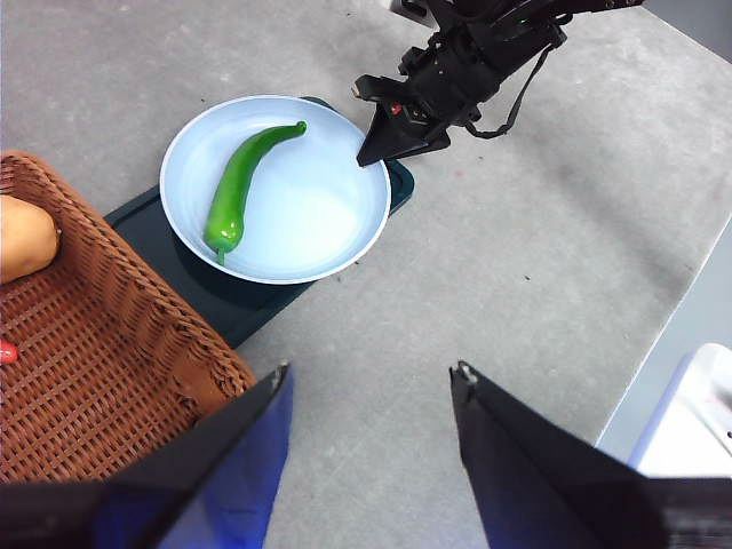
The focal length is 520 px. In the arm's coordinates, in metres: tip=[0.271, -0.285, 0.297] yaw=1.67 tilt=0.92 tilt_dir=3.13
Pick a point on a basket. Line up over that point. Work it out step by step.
Basket: at (93, 379)
Where the gripper would land: (320, 520)
Gap right in the image ≈ -0.167 m
Gap up in the image ≈ 0.088 m
Image right, in the arm's axes = (cos(yaw), sin(yaw)) = (cos(1.67), sin(1.67)) = (-0.099, 0.995)
Image up, in the arm's axes = (-sin(yaw), cos(yaw)) = (-0.995, -0.099)
Move = gap right * image right + gap up * image up = -0.167 * (-0.099, 0.995) + 0.088 * (-0.995, -0.099) = (-0.071, -0.175) m
Goal = tip + move = (0.271, -0.285) + (-0.071, -0.175) = (0.200, -0.460) m
Length of the move = sqrt((-0.071)^2 + (-0.175)^2) = 0.189 m
Lined up before moving (within 0.02 m)? 0.189 >= 0.02, so no
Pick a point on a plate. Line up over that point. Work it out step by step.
Plate: at (310, 229)
Where the gripper would land: (320, 520)
Gap right in the image ≈ -0.022 m
Gap up in the image ≈ 0.243 m
Image right, in the arm's axes = (cos(yaw), sin(yaw)) = (cos(1.67), sin(1.67)) = (-0.099, 0.995)
Image up, in the arm's axes = (-sin(yaw), cos(yaw)) = (-0.995, -0.099)
Move = gap right * image right + gap up * image up = -0.022 * (-0.099, 0.995) + 0.243 * (-0.995, -0.099) = (-0.240, -0.046) m
Goal = tip + move = (0.271, -0.285) + (-0.240, -0.046) = (0.031, -0.331) m
Length of the move = sqrt((-0.240)^2 + (-0.046)^2) = 0.244 m
Lined up before moving (within 0.02 m)? 0.244 >= 0.02, so no
